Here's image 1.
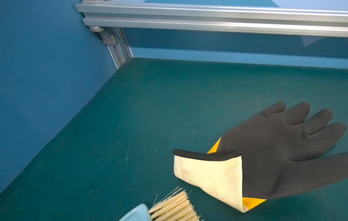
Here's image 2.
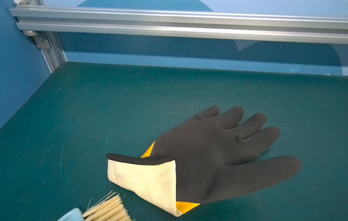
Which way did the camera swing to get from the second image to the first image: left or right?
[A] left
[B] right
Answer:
[A] left
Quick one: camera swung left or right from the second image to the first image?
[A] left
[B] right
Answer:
[A] left
